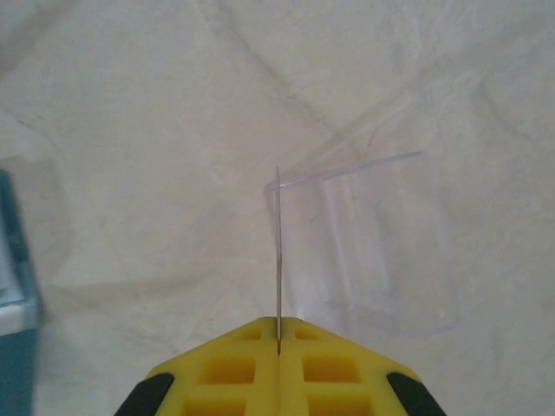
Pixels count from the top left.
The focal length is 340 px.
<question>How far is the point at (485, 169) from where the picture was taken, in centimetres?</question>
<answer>26.7 centimetres.</answer>
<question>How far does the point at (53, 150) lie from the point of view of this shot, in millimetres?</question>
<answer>212 millimetres.</answer>
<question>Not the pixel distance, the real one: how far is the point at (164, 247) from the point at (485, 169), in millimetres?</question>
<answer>250 millimetres.</answer>
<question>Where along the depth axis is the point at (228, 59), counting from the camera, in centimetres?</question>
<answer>23.2 centimetres.</answer>
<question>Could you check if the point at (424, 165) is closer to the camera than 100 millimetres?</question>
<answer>No.</answer>
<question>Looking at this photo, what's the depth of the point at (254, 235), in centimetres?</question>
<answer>23.4 centimetres.</answer>
